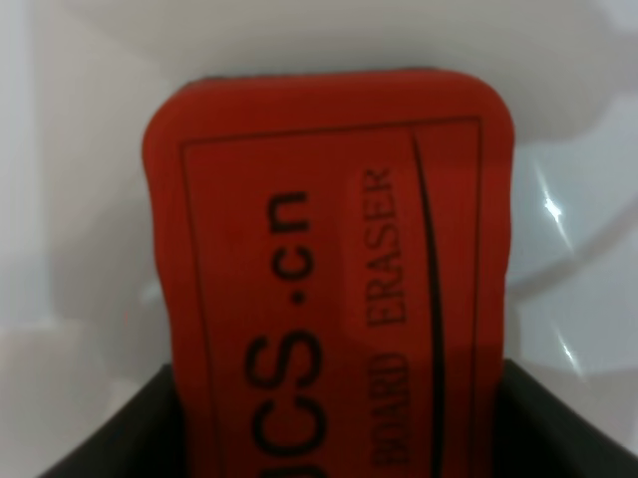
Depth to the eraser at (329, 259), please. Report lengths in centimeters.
approximately 8.9 centimeters
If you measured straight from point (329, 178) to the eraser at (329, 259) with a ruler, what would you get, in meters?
approximately 0.012 meters
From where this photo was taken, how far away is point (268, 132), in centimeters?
approximately 8.5 centimeters
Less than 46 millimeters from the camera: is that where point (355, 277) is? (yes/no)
no
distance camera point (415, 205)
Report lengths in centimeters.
approximately 8.9 centimeters
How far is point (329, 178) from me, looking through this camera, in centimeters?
approximately 8.7 centimeters
